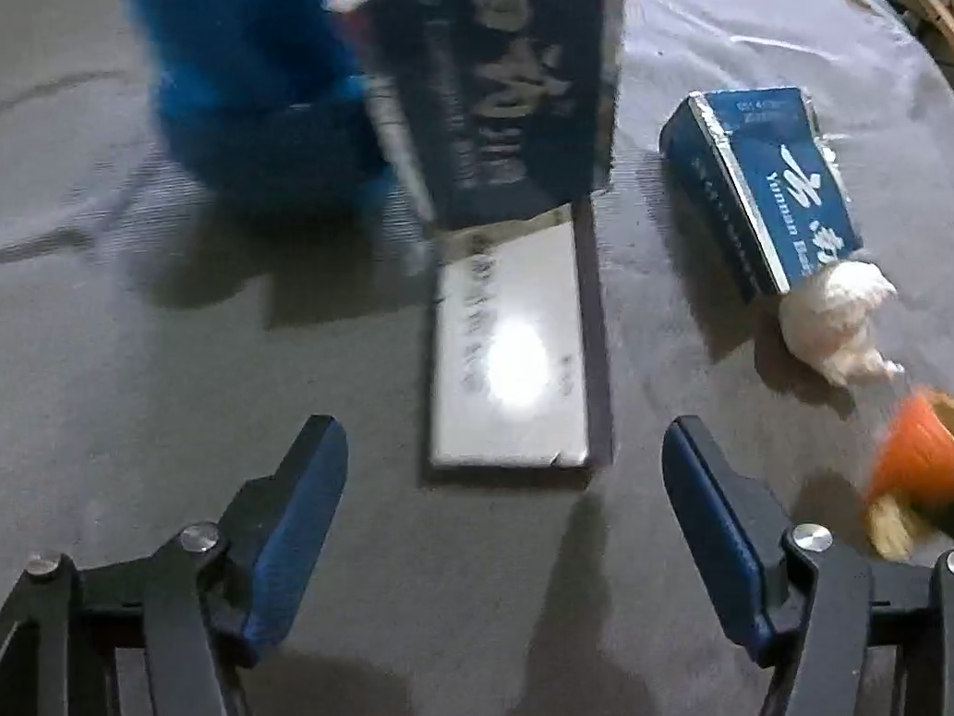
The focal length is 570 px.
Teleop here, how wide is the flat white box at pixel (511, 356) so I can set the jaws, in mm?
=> 39
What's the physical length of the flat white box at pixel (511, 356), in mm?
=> 63
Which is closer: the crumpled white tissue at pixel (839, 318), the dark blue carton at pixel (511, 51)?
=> dark blue carton
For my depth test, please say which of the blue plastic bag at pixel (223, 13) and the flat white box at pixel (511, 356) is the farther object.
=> flat white box
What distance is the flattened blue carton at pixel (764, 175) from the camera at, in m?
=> 0.166
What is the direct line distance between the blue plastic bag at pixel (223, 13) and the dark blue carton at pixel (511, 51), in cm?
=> 5.6
